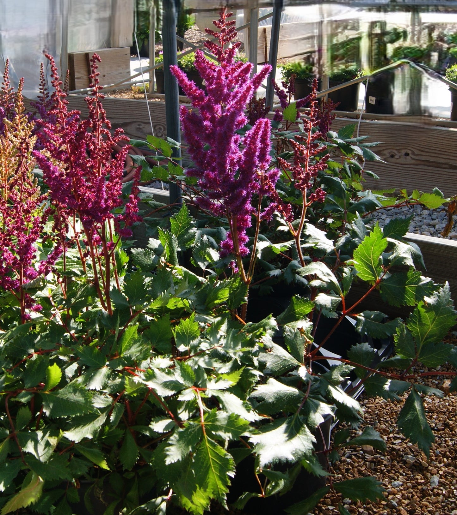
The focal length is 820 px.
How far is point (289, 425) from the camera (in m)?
1.09
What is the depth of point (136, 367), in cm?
111.7
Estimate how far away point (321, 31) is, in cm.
130.6
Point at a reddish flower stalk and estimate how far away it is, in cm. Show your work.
Pixel: (223, 140)
Endpoints: (220, 13), (247, 283)
Size in the image = √((247 − 220)² + (283 − 13)²) = 271 px
Physical size ≈ 40.2 cm
Depth = focal length × physical size ÷ size in the image = 820 × 40.2 ÷ 271 = 121.6 cm
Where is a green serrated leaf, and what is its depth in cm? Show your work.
Pixel: (416, 422)
Endpoints: (411, 389), (427, 456)
Size in the image = √((427 − 411)² + (456 − 389)²) = 69 px
Physical size ≈ 9.5 cm
Depth = focal length × physical size ÷ size in the image = 820 × 9.5 ÷ 69 = 112.9 cm
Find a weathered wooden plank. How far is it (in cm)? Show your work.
Pixel: (106, 67)
Endpoints: (69, 72), (129, 61)
Size in the image = √((129 − 69)² + (72 − 61)²) = 61 px
Physical size ≈ 28.2 cm
Depth = focal length × physical size ÷ size in the image = 820 × 28.2 ÷ 61 = 379.1 cm
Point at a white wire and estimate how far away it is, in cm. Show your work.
Pixel: (144, 86)
Endpoints: (134, 32), (162, 190)
Size in the image = √((162 − 134)² + (190 − 32)²) = 160 px
Physical size ≈ 47.4 cm
Depth = focal length × physical size ÷ size in the image = 820 × 47.4 ÷ 160 = 242.9 cm
